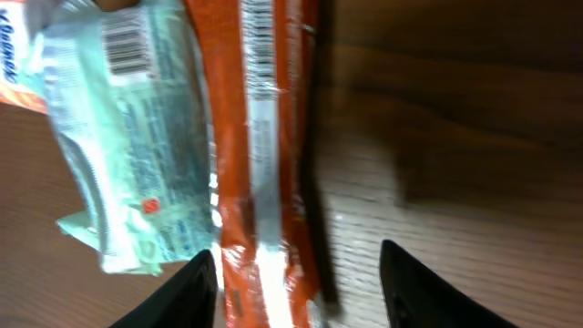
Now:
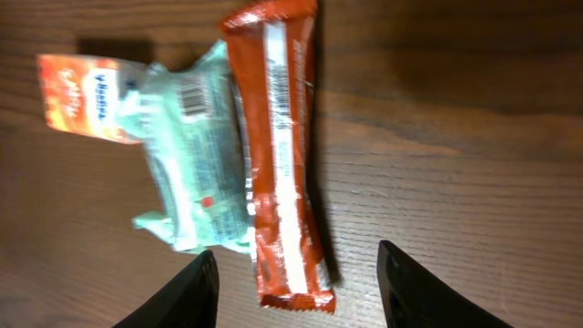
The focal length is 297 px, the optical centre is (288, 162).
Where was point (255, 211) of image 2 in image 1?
[222, 223]
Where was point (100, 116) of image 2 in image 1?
[8, 73]
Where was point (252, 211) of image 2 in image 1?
[218, 222]
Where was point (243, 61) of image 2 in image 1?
out of view
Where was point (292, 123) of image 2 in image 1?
[279, 91]
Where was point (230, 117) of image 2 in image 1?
[188, 80]
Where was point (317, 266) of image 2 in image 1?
[309, 303]
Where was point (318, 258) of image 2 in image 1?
[311, 291]
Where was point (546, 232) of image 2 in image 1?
out of view
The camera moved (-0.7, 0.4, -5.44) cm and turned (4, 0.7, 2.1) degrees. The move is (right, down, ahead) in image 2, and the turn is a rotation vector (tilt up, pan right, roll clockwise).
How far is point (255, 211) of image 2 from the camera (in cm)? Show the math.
Same point in image 1: (222, 223)
Lens distortion: small
Without the rotation = (222, 223) rotated by (-4, -0.7, -2.1) degrees = (220, 248)
Disparity in y = 248 - 211 = 37 px
Pixels from centre = 248 - 162 = 86 px
Depth = (focal length * move down - pixels from centre * move ahead) / disparity = (297 * 0.4 - 86 * (-5.44)) / 37 = (118.8 - (-467.84)) / 37 = 586.64 / 37 = 15.9 cm
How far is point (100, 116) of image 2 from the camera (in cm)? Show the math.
Same point in image 1: (8, 73)
Lens distortion: small
Without the rotation = (8, 73) rotated by (-4, -0.7, -2.1) degrees = (3, 105)
Disparity in x = 3 - 100 = -97 px
Pixels from centre = 3 - 288 = -285 px
Depth = (focal length * move right - pixels from centre * move ahead) / disparity = (297 * (-0.7) - (-285) * (-5.44)) / (-97) = (-207.9 - 1550.4) / (-97) = -1758.3 / (-97) = 18.1 cm
